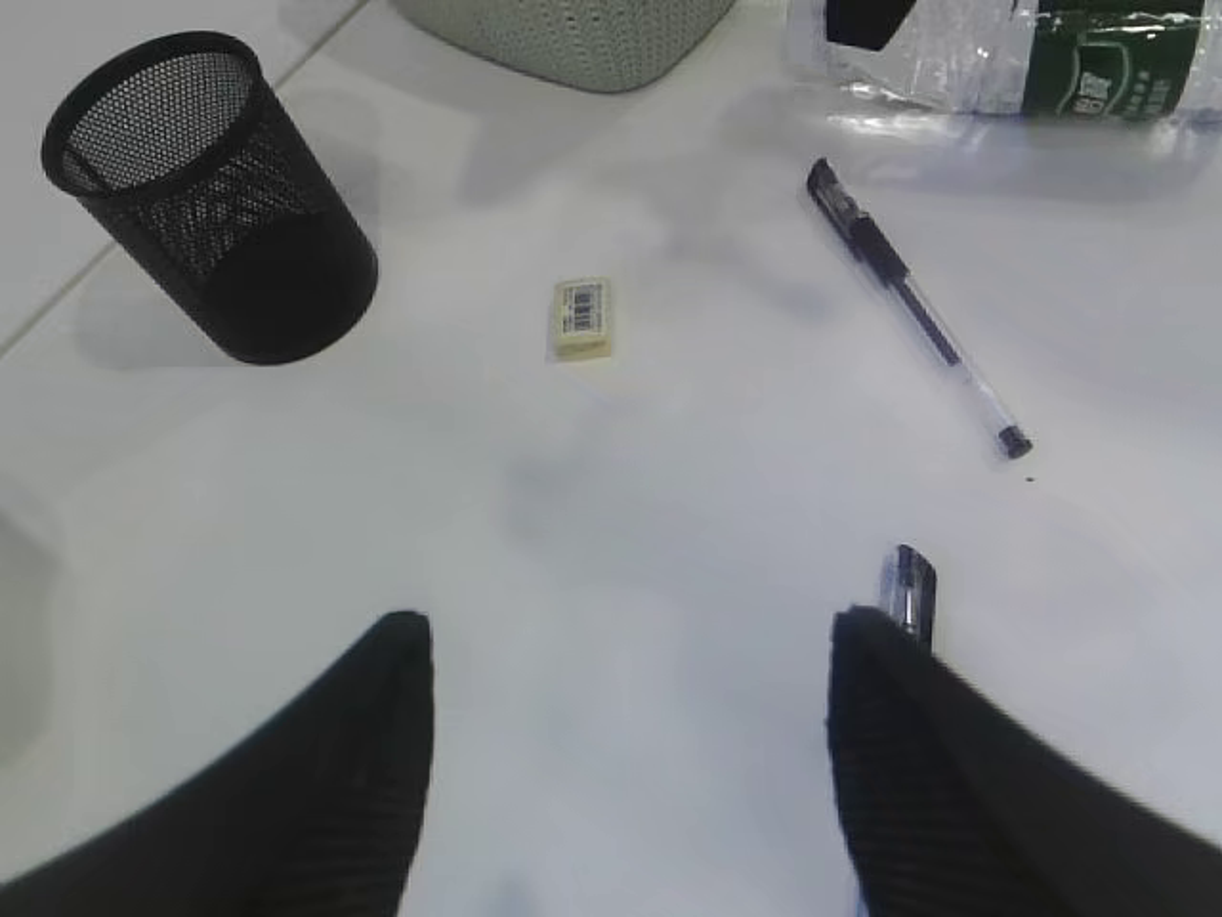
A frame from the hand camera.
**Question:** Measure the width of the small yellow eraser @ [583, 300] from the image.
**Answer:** 2.3 cm, roughly.

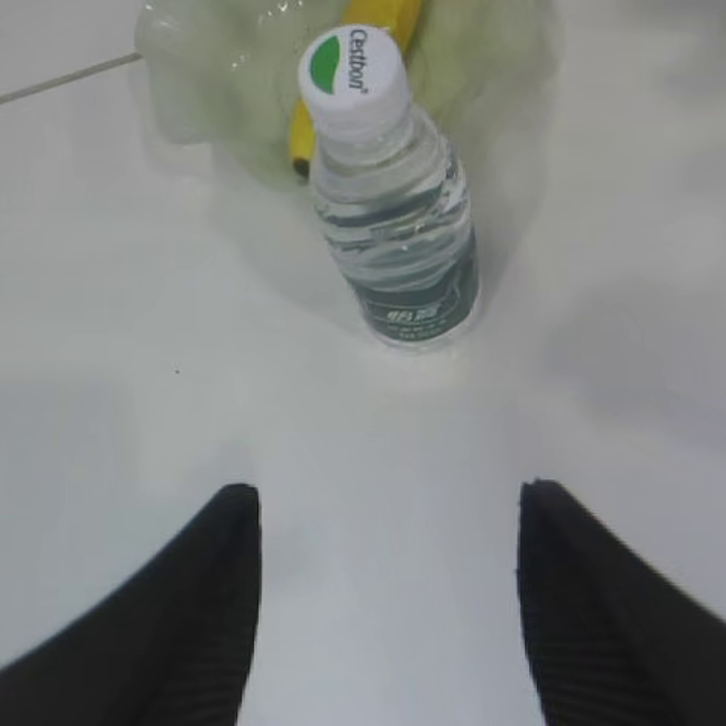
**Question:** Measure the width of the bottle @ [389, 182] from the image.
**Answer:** 5.5 cm, roughly.

